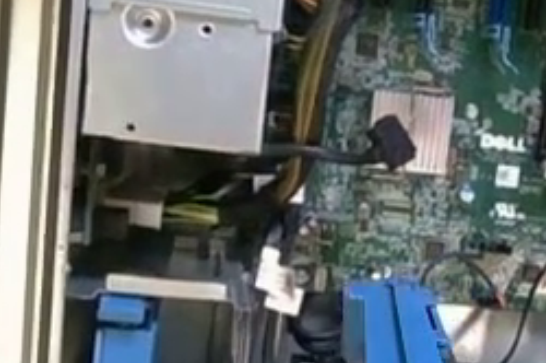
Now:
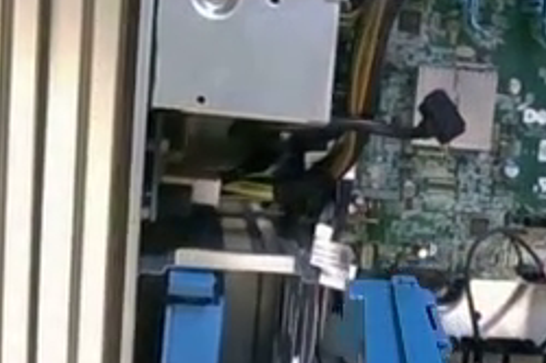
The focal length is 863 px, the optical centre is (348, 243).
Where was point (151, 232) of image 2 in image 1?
[87, 255]
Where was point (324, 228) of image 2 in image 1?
[270, 251]
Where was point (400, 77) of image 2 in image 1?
[357, 100]
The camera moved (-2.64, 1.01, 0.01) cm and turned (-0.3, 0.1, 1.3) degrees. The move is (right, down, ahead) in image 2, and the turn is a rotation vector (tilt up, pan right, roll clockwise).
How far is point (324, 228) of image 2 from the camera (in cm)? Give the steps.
In image 1: (270, 251)
Lens distortion: small
With the camera's turn undone = (270, 251) rotated by (0.3, -0.1, -1.3) degrees = (269, 248)
Parallax in x = 269 − 324 = -55 px
Pixels from centre = 269 − 348 = -79 px
Depth = (focal length × move right − pixels from centre × move ahead) ÷ parallax = (863 × (-2.64) − (-79) × 0.01) ÷ (-55) = (-2278.32 − (-0.79)) ÷ (-55) = -2277.53 ÷ (-55) = 41.4 cm
